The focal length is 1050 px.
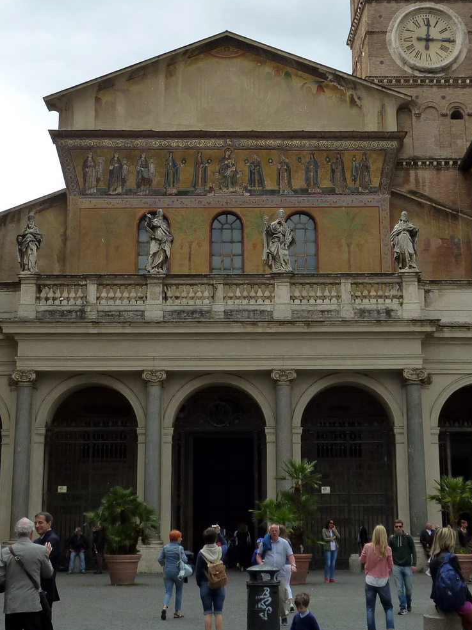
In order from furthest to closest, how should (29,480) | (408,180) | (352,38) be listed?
(352,38), (408,180), (29,480)

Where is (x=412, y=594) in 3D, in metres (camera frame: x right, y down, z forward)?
(3.03, 4.78, 18.40)

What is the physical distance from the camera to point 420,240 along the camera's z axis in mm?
31219

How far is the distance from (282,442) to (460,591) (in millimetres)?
15186

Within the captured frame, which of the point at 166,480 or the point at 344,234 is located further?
the point at 344,234

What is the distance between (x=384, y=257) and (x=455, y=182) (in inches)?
327

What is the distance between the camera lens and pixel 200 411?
28.0m

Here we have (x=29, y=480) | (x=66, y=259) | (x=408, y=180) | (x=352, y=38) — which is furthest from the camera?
(x=352, y=38)

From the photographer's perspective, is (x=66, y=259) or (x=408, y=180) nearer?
(x=66, y=259)

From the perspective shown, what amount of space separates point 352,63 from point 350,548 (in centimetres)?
2740

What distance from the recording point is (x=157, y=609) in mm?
17065

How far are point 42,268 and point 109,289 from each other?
542 centimetres

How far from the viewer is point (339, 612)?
1653cm

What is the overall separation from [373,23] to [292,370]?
74.0ft

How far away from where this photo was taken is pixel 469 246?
31646 millimetres

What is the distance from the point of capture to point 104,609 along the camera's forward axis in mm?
17013

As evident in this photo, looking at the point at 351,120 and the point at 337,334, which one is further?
the point at 351,120

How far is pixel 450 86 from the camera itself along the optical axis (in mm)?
41402

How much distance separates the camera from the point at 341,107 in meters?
31.0

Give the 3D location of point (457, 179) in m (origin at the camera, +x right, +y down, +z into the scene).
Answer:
(7.50, -4.59, 35.21)

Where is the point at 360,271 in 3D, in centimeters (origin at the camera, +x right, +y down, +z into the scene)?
(351, -123, 2938)

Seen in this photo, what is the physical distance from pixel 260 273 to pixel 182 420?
4.65m

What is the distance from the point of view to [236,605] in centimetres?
1772
